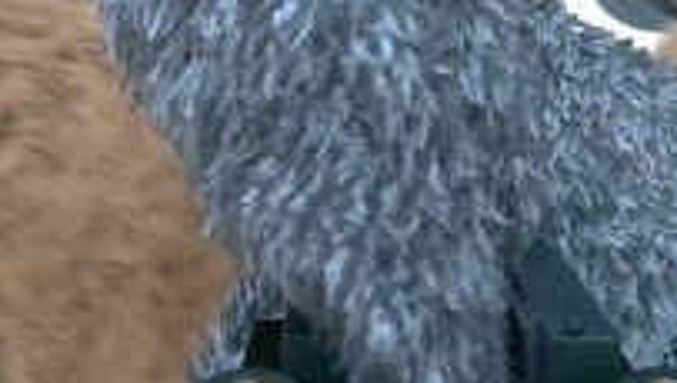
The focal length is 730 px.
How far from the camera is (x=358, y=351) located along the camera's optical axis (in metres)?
0.077

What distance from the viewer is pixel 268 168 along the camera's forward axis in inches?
3.34

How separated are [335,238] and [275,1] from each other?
29 mm

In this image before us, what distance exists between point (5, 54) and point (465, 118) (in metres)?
0.137

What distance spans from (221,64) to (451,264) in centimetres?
3.6

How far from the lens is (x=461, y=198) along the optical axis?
0.084 m

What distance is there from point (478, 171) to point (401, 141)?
0.035 feet

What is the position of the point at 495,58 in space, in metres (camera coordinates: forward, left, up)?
(0.093, -0.020, 0.017)

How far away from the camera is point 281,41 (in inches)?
3.37

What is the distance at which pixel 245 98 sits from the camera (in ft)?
0.282

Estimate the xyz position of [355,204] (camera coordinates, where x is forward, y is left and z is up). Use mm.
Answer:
(82, -2, -2)

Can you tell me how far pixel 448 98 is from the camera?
0.087 meters

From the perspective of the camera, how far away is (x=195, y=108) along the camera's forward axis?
8.7cm

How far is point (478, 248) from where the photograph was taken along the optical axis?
0.272 ft

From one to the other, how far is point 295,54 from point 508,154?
30 millimetres

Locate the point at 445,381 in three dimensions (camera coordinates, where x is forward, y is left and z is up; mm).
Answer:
(75, -11, -20)

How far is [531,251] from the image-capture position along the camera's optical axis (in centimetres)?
9.5
